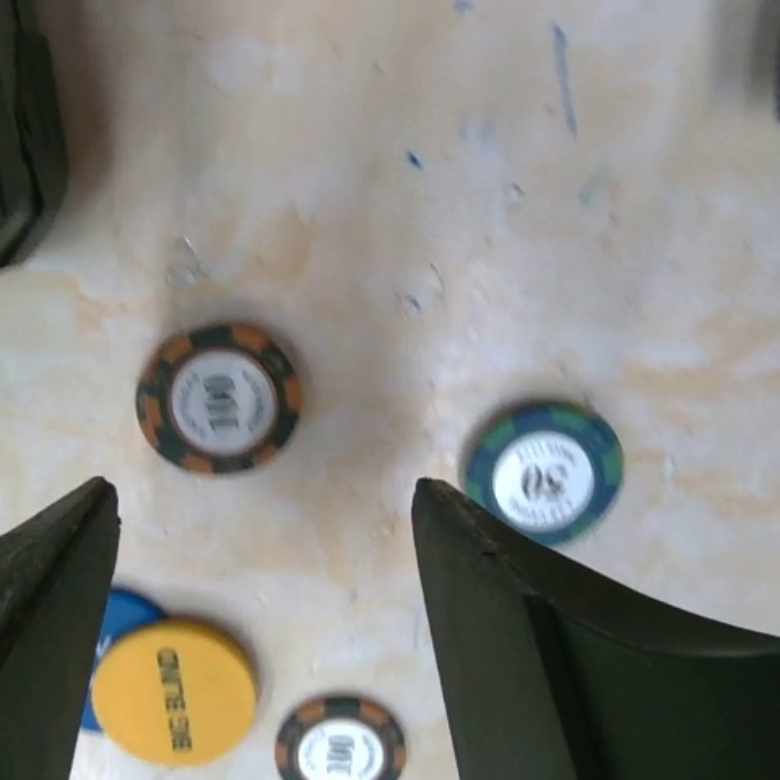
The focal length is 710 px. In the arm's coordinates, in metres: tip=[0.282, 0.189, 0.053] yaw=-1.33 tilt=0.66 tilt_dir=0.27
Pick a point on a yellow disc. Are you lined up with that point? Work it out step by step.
Yellow disc: at (174, 689)
Spot straight below the gripper: (275, 443)
Error right in the image ~ -0.029 m
Error up in the image ~ -0.074 m
Image right, in the arm's axes = (cos(yaw), sin(yaw)) = (cos(-1.33), sin(-1.33)) = (0.238, -0.971)
Image up, in the arm's axes = (-sin(yaw), cos(yaw)) = (0.971, 0.238)
Move = error right * image right + error up * image up = -0.029 * (0.238, -0.971) + (-0.074) * (0.971, 0.238) = (-0.079, 0.011) m
Target = tip + move = (0.282, 0.189) + (-0.079, 0.011) = (0.203, 0.200) m
Length of the move = sqrt((-0.079)**2 + 0.011**2) = 0.080 m
Lined up (within 0.02 m)? 0.080 >= 0.02, so no
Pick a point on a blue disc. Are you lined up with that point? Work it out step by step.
Blue disc: at (543, 472)
Spot straight below the gripper: (275, 443)
Error right in the image ~ 0.070 m
Error up in the image ~ -0.007 m
Image right, in the arm's axes = (cos(yaw), sin(yaw)) = (cos(-1.33), sin(-1.33)) = (0.238, -0.971)
Image up, in the arm's axes = (-sin(yaw), cos(yaw)) = (0.971, 0.238)
Move = error right * image right + error up * image up = 0.070 * (0.238, -0.971) + (-0.007) * (0.971, 0.238) = (0.010, -0.070) m
Target = tip + move = (0.282, 0.189) + (0.010, -0.070) = (0.292, 0.119) m
Length of the move = sqrt(0.010**2 + (-0.070)**2) = 0.071 m
Lined up (within 0.02 m)? 0.071 >= 0.02, so no
